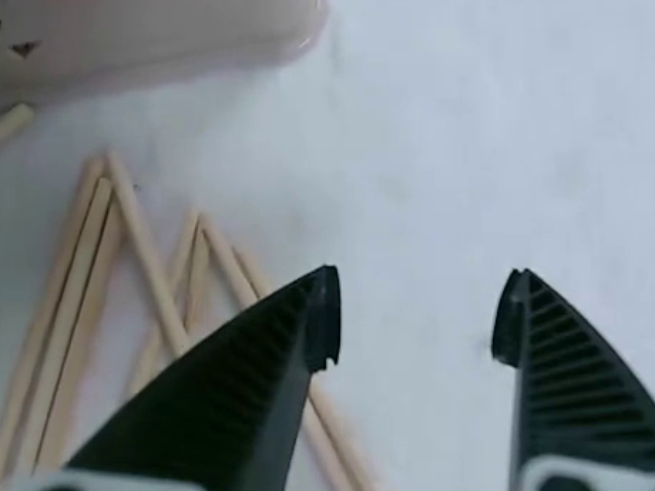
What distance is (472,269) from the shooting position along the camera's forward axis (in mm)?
199

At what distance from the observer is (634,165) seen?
197 mm

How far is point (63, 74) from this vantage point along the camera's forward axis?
0.664 ft

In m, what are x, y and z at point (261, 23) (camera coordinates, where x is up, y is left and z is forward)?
(0.064, 0.019, 0.185)

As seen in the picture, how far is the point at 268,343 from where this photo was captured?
0.365ft

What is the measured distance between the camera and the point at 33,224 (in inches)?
8.31

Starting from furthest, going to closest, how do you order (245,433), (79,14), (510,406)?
(510,406)
(79,14)
(245,433)

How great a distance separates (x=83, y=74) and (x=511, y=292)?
0.494 ft

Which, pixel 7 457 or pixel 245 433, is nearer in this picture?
pixel 245 433

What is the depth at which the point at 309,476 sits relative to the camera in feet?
0.650

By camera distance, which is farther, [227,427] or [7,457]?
[7,457]

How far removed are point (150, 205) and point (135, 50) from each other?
0.157 ft

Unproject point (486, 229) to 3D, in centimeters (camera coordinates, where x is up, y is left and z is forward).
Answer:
(0.5, -5.0, 19.9)

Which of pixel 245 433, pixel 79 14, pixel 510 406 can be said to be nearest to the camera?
pixel 245 433

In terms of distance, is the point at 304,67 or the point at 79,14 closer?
the point at 79,14

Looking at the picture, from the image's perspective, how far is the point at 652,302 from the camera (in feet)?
0.636

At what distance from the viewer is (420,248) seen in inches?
7.90

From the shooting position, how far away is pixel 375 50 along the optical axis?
20.7cm

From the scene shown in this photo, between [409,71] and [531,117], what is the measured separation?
42 millimetres

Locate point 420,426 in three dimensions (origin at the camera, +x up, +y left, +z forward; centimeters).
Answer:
(-5.5, -2.8, 19.7)

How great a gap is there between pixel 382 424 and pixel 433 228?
62 mm

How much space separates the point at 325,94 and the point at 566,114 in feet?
0.256

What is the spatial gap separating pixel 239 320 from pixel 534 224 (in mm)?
117
